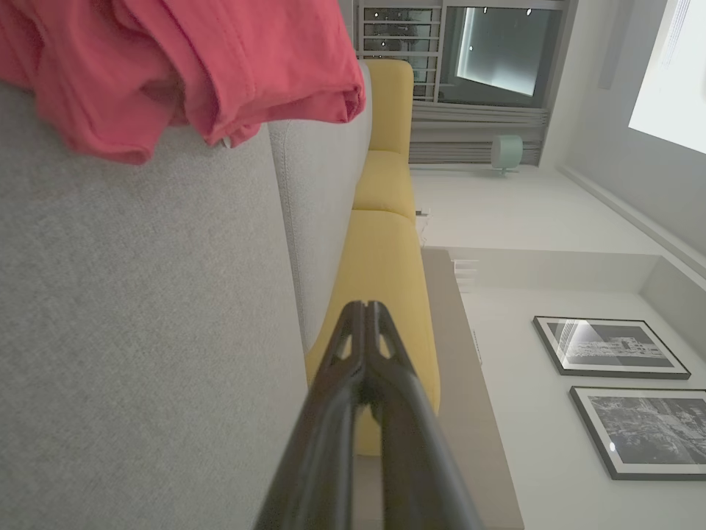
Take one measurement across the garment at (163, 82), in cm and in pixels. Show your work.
Real size ≈ 14.5 cm
Endpoints: (5, 82), (363, 82)
Apparent size = 363 - 5 = 358 px
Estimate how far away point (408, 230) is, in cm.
166.9
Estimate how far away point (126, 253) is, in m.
0.171
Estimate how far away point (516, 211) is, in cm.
271.5
